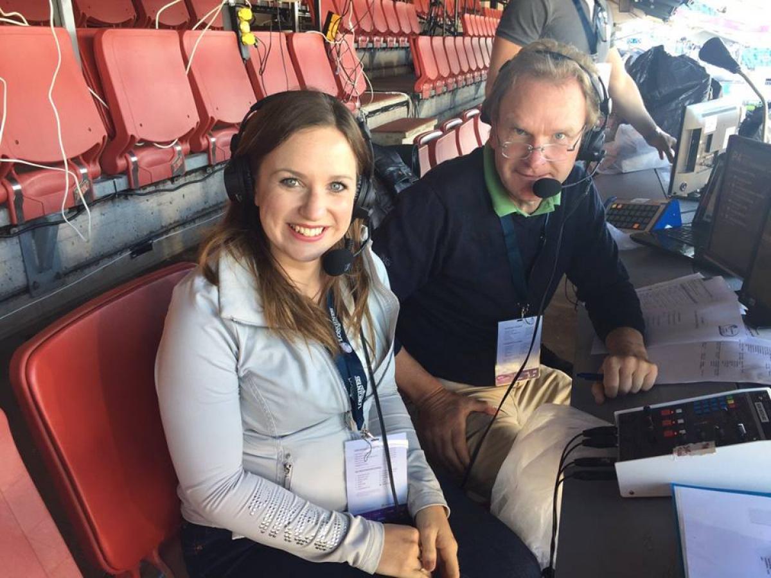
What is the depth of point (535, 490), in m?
1.01
